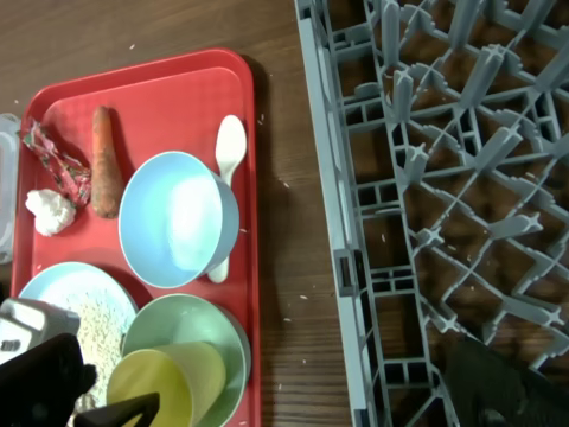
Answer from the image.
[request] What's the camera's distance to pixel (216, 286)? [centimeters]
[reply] Maybe 36.6 cm.
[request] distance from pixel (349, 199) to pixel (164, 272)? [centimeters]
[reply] Looks like 18.3 cm.
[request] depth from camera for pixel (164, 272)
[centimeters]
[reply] It's about 34.7 cm away.
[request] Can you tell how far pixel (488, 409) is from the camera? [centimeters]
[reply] 8.2 cm from the camera.
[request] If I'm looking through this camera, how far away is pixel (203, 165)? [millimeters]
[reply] Roughly 315 mm from the viewpoint.
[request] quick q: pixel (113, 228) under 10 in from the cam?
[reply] No.
